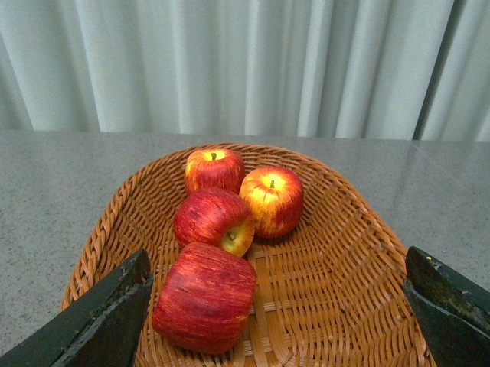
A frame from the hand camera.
- fingertip-to-brown wicker basket located at (331, 307) displacement: Right by 6.2 cm, down by 14.1 cm, forward by 9.0 cm.
- the red apple located at (272, 191) horizontal side vs hand: Right.
- remaining stroke from the gripper tips to the red apple located at (272, 191): 17.4 cm.
